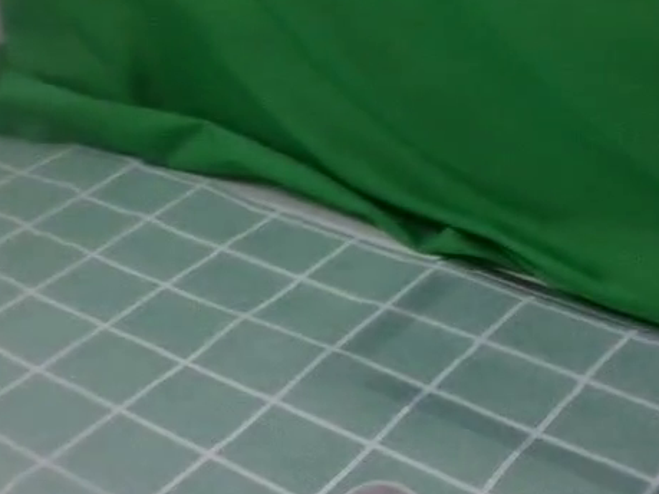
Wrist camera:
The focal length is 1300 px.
Prompt: In terms of depth, which comes first from the camera: the point at 0,464 or the point at 514,211?
Response: The point at 0,464.

Prompt: please estimate depth for the point at 609,447
Response: 19.1 in.

Prompt: How far does the point at 187,283 lie from the point of view of this shot?
Response: 23.6 in.

Prompt: Is the point at 422,102 at less than 10 in from the camera? (yes/no)
Response: No.

Prompt: What's nearer the camera in this picture, the point at 638,483 or the point at 292,331?
Response: The point at 638,483.

Prompt: How far do you reckon the point at 514,211 is from the point at 292,331?
Response: 4.8 in.

Prompt: Measure the point at 638,483 to the point at 187,283, straight line.
Response: 9.0 in.

